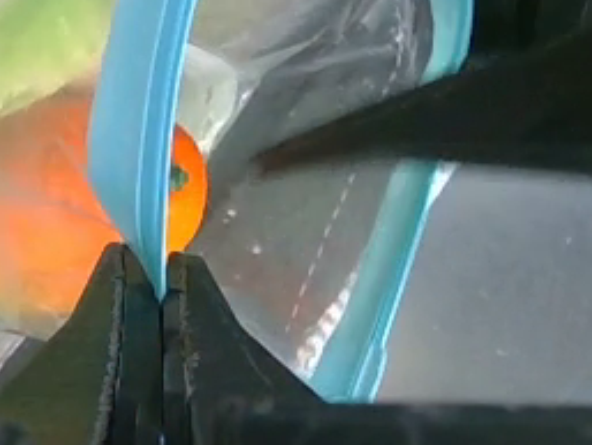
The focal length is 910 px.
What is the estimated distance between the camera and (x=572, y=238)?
2.288ft

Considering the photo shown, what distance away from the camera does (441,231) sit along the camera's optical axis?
0.590 meters

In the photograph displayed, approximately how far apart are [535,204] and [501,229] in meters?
0.040

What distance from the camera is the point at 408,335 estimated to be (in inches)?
23.26

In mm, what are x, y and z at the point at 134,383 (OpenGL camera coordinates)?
(-17, -17, -97)

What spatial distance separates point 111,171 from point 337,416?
0.096 meters

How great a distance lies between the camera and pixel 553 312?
2.300ft

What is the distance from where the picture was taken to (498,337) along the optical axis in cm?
65.9

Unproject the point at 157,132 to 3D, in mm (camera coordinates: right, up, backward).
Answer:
(-18, 12, -118)

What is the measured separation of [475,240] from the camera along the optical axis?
0.616m

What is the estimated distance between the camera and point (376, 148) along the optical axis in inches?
6.55

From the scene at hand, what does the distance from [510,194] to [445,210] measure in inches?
2.66

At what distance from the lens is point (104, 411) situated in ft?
0.268

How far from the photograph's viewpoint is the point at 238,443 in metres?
0.040

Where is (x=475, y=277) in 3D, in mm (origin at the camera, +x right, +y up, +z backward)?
(117, -36, -627)
